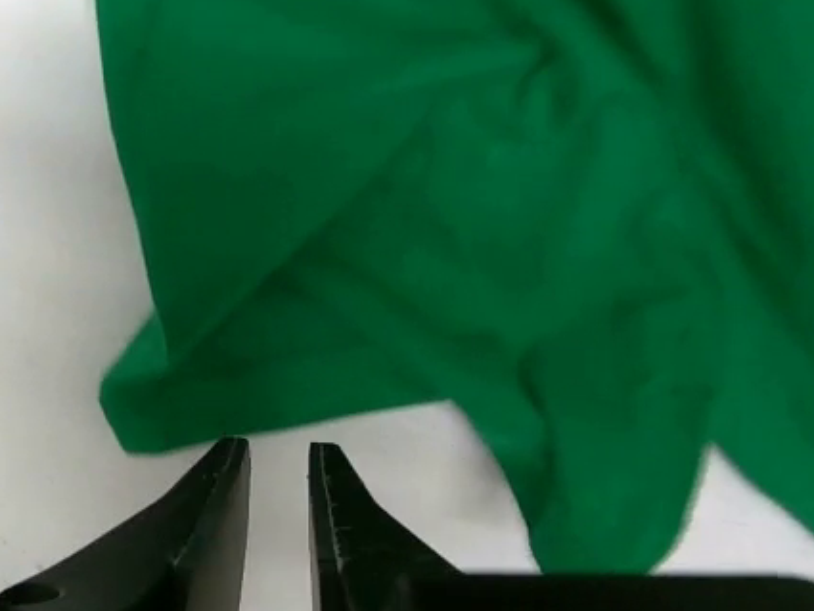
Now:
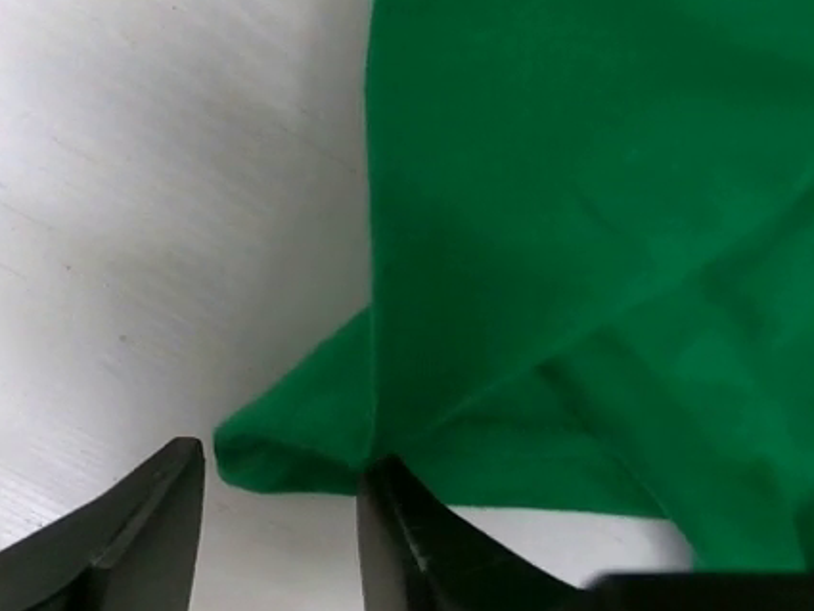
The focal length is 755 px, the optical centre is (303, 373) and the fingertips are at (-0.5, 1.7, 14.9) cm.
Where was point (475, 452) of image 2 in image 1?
[301, 376]
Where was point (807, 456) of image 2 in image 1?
[516, 318]
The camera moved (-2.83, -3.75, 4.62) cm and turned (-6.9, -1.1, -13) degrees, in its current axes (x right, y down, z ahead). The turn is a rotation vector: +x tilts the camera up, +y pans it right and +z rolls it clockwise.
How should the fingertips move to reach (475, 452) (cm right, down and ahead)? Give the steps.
In image 1: (301, 376)
Lens distortion: small
Without the rotation = (301, 376) rotated by (6.9, 1.1, 13) degrees = (325, 287)
Parallax in y = 287 − 452 = -165 px
Pixels from centre = 287 − 373 = -86 px
Depth = (focal length × move down − pixels from centre × move ahead) ÷ parallax = (755 × (-3.75) − (-86) × 4.62) ÷ (-165) = (-2831.25 − (-397.32)) ÷ (-165) = -2433.93 ÷ (-165) = 14.8 cm
Right of the camera = (x − centre x) × depth ÷ focal length = (475 − 303) × 14.8 ÷ 755 = 3.4 cm
Down from the camera = (y − centre y) × depth ÷ focal length = (452 − 373) × 14.8 ÷ 755 = 1.5 cm
From the fingertips = (right, down, depth) − fingertips = (3.4, 1.5, 14.8) − (-0.5, 1.7, 14.9) = (3.9, -0.2, -0.1) cm
Would closing now pinch that exact spot? maybe
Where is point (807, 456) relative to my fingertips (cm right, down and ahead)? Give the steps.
In image 1: (516, 318)
Lens distortion: small
Without the rotation = (516, 318) rotated by (6.9, 1.1, 13) degrees = (552, 278)
Parallax in x = 552 − 807 = -255 px
Pixels from centre = 552 − 303 = 249 px
Depth = (focal length × move right − pixels from centre × move ahead) ÷ parallax = (755 × (-2.83) − 249 × 4.62) ÷ (-255) = (-2136.65 − 1150.38) ÷ (-255) = -3287.03 ÷ (-255) = 12.9 cm
Right of the camera = (x − centre x) × depth ÷ focal length = (807 − 303) × 12.9 ÷ 755 = 8.6 cm
Down from the camera = (y − centre y) × depth ÷ focal length = (456 − 373) × 12.9 ÷ 755 = 1.4 cm
From the fingertips = (right, down, depth) − fingertips = (8.6, 1.4, 12.9) − (-0.5, 1.7, 14.9) = (9.1, -0.3, -2.0) cm
Would closing now pinch that exact spot? no
